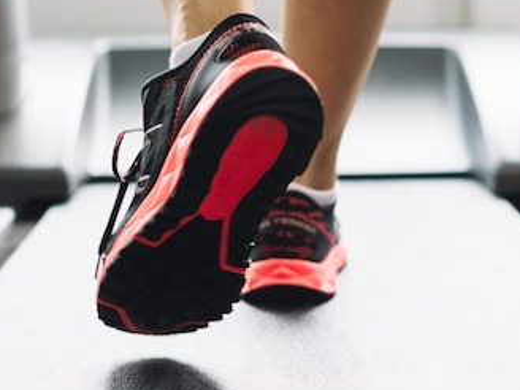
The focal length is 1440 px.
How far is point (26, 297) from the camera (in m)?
1.326
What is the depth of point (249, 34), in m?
1.068
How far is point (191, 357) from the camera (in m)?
1.175
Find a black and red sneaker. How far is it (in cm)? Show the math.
Pixel: (205, 179)
Endpoints: (135, 332), (268, 34)
Size in pixels = √((268 − 135)² + (332 − 34)²) = 326 px
Actual size ≈ 24.0 cm
Distance from the camera = focal length × actual size / size in pixels = 1440 × 24.0 / 326 = 106.0 cm
